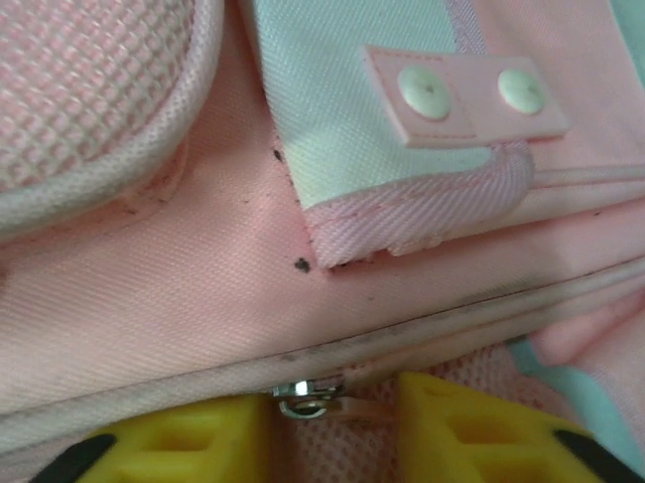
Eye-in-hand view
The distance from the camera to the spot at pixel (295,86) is 69 mm.
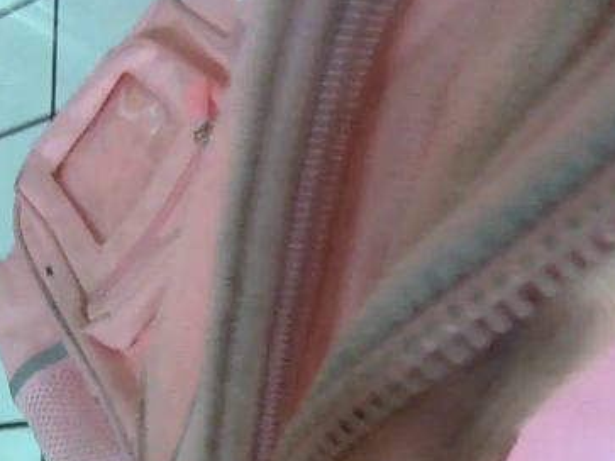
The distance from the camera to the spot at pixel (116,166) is 349 mm.
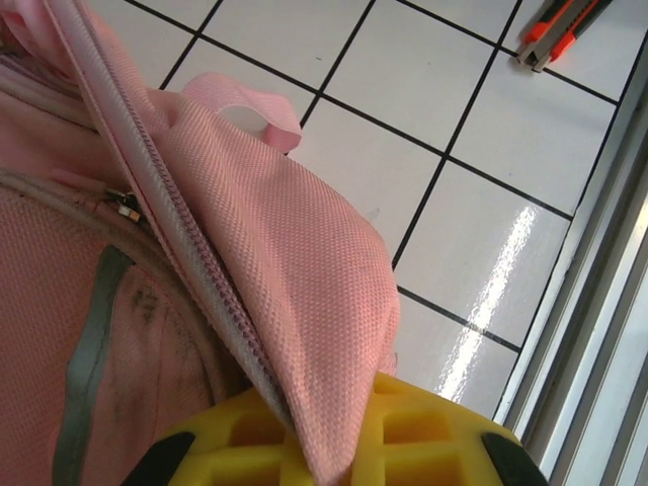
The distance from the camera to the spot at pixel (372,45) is 295 mm.
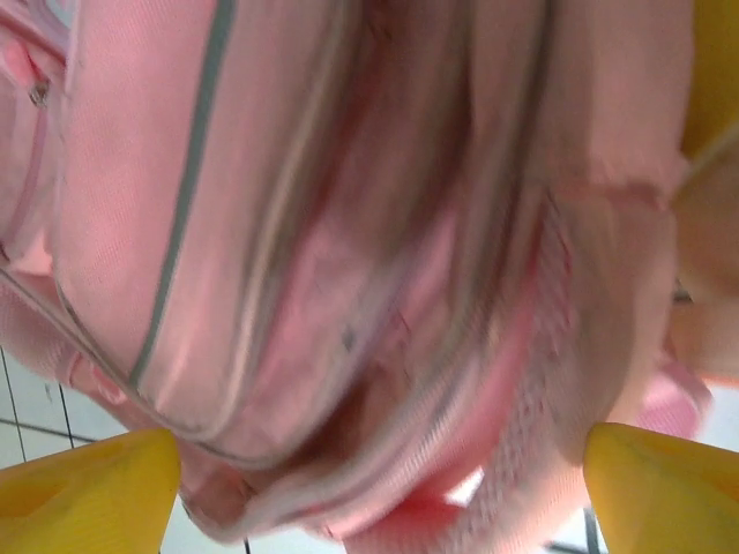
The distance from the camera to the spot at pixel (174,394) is 184 mm.
